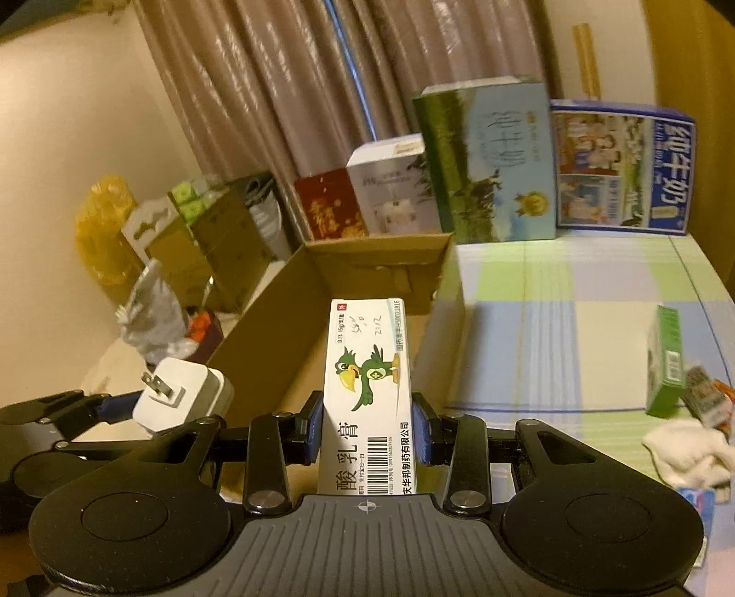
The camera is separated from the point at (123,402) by 7.6 in.
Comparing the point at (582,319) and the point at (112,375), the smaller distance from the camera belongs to the point at (582,319).
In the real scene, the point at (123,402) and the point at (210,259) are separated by 40.1 in, point to point.
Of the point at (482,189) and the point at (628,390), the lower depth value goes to the point at (628,390).
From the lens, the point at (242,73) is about 47.9 in away.
